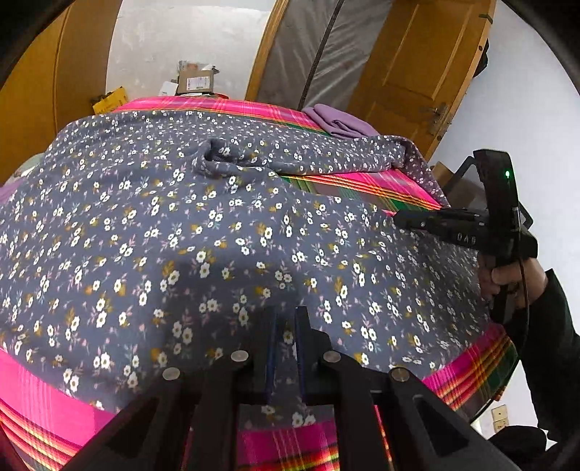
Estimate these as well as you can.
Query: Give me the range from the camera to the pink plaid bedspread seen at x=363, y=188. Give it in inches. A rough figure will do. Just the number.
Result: 12
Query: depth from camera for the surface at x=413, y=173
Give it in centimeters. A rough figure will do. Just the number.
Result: 43
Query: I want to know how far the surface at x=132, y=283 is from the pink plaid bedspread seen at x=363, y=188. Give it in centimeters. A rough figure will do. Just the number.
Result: 30
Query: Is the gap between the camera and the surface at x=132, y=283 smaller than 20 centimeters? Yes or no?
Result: Yes
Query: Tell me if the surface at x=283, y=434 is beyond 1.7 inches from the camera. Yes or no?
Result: Yes
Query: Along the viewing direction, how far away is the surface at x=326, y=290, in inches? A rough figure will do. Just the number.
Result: 6
